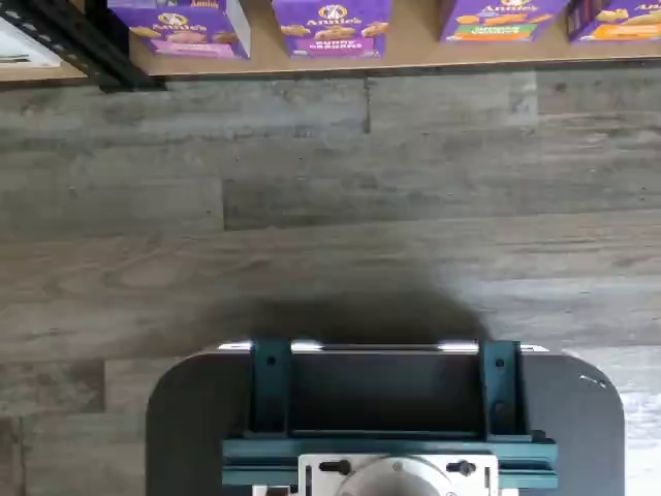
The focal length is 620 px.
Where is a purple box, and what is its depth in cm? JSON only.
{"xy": [349, 30], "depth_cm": 80.7}
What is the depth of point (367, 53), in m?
0.896
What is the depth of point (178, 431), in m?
0.660
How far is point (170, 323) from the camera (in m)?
0.994
